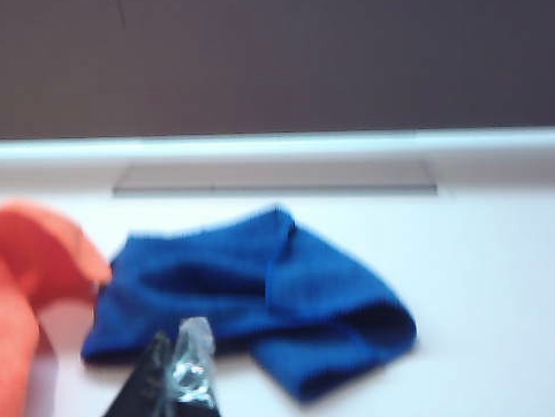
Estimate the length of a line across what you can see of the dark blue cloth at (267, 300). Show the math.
True span ≈ 21.6 cm
Edge pixels: (114, 273), (414, 327)
Span in the image = √((414 − 114)² + (327 − 273)²) = 305 px
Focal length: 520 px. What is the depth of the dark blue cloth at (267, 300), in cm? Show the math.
Distance = focal length × true span / span in the image = 520 × 21.6 / 305 = 36.8 cm
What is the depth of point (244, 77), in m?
0.680
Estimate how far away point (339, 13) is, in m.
0.637
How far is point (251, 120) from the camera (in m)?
0.700
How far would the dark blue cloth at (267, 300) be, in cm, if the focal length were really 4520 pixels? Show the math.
Distance = focal length × true span / span in the image = 4520 × 21.6 / 305 = 320.1 cm
